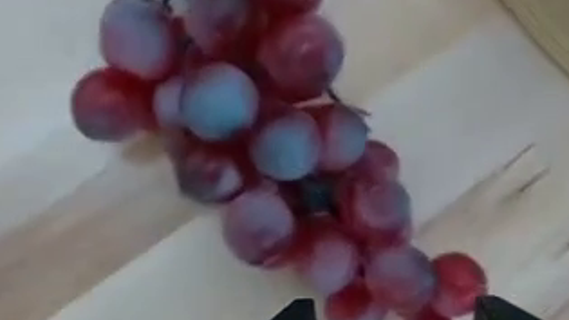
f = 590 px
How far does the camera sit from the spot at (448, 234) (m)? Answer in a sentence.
Judging by eye, the spot at (448, 234) is 0.190 m from the camera.
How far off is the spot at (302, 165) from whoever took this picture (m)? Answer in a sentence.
The spot at (302, 165) sits 0.143 m from the camera.
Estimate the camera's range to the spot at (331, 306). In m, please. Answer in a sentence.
Looking through the camera, the spot at (331, 306) is about 0.163 m away.
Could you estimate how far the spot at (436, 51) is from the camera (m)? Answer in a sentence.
The spot at (436, 51) is at a depth of 0.194 m.
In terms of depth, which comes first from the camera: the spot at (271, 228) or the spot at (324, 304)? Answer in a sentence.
Between the spot at (324, 304) and the spot at (271, 228), the nearer to the camera turns out to be the spot at (271, 228).
